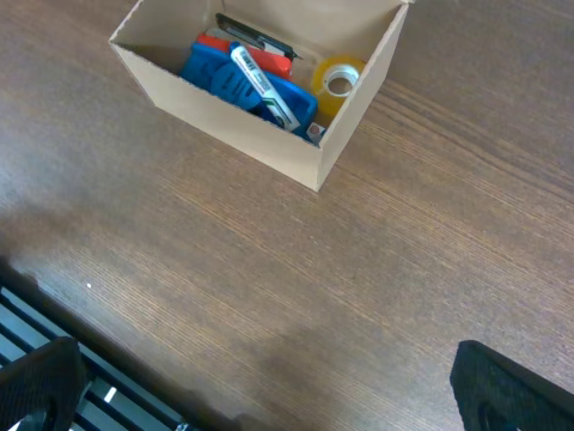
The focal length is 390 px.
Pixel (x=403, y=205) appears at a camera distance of thirty-six centimetres.
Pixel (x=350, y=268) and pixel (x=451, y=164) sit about fourteen centimetres from each other.
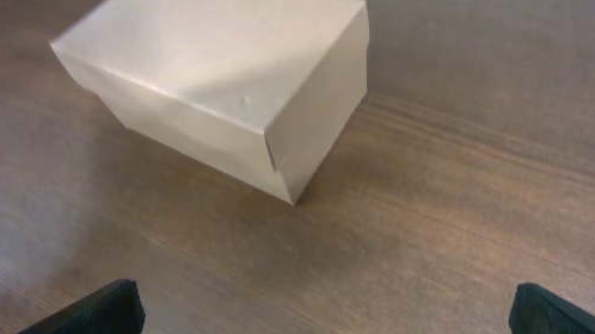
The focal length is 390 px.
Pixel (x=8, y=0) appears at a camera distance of fifty-five centimetres.
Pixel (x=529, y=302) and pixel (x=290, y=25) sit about twenty-four centimetres from each other.
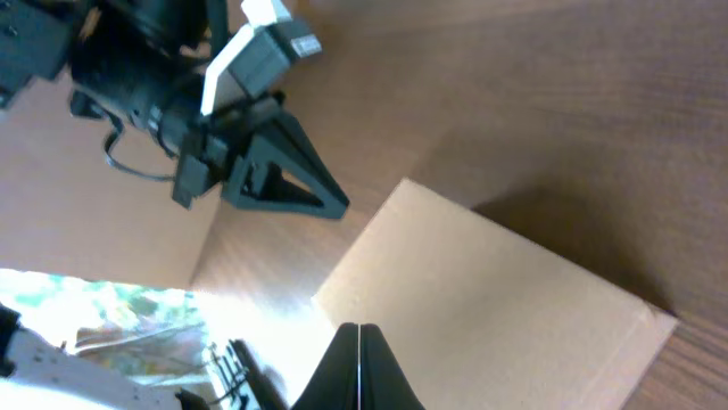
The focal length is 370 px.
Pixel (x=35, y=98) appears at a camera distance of seventy-one centimetres.
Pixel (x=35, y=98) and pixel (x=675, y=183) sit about ninety-eight centimetres from each other.
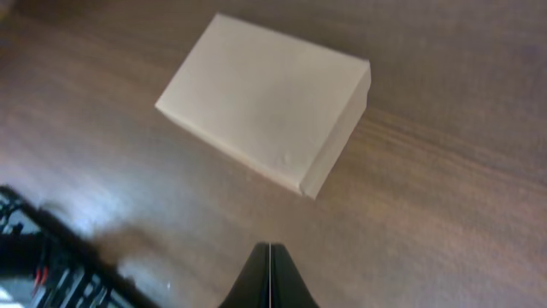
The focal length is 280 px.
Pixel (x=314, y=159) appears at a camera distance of twenty-five centimetres.
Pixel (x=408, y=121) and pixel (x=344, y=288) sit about twenty-one centimetres from each other.
